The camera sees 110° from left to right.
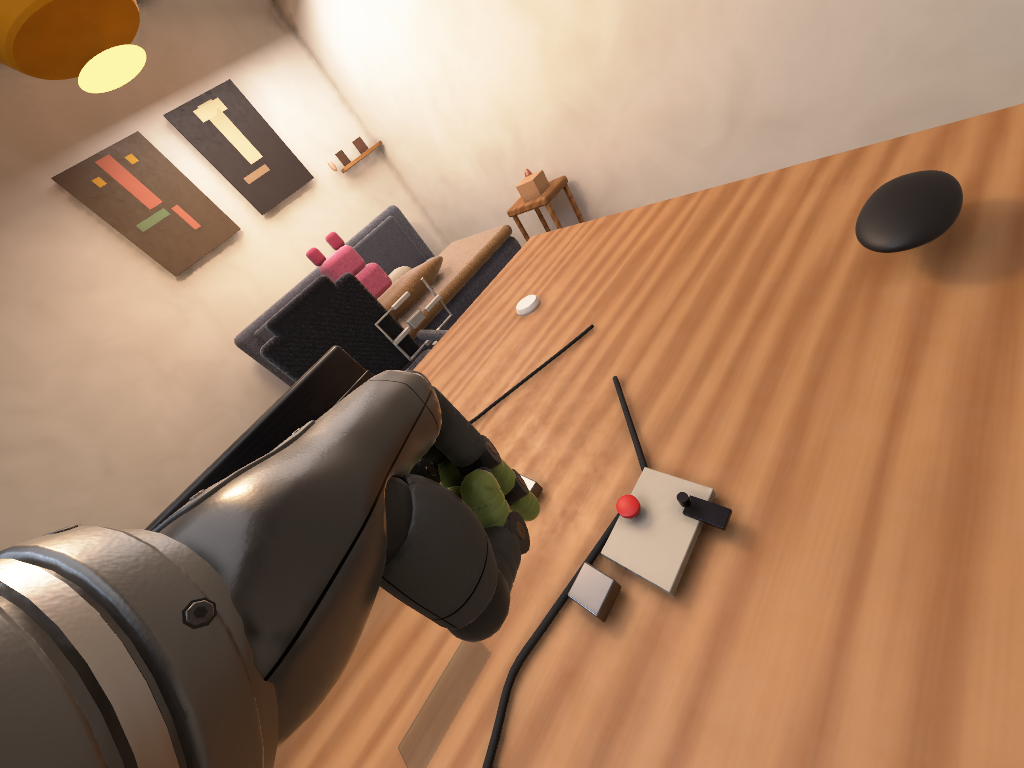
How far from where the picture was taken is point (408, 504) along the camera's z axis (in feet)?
0.306

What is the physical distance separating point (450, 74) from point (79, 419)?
11.792 feet

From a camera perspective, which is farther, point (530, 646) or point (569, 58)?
point (569, 58)

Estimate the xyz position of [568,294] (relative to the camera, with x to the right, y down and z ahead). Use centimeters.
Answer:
(18.7, -29.6, 120.7)

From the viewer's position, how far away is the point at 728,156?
2015 mm

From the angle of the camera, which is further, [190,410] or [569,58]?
[190,410]

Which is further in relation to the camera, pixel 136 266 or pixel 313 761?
pixel 136 266

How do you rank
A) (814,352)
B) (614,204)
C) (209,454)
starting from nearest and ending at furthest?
(814,352) < (614,204) < (209,454)

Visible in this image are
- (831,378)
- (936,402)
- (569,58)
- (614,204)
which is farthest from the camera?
(614,204)

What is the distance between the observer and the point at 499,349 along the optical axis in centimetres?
120.8

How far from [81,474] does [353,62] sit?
3773 millimetres

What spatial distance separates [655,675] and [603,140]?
272.2 cm

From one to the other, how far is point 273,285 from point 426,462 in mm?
3786

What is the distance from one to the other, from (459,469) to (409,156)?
4.107 meters

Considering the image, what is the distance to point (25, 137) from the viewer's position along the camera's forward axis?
7.536ft

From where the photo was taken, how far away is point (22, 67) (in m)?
1.229

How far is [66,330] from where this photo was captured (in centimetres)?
249.7

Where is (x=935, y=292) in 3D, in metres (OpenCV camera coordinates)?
(0.665, -0.144, 0.573)

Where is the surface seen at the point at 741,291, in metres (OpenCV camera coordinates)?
(0.502, -0.202, 0.797)

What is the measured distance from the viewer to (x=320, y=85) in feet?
10.733

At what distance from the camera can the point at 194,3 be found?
8.871 ft

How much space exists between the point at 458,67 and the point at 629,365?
9.182ft

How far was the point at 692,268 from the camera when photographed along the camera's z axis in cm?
94.4
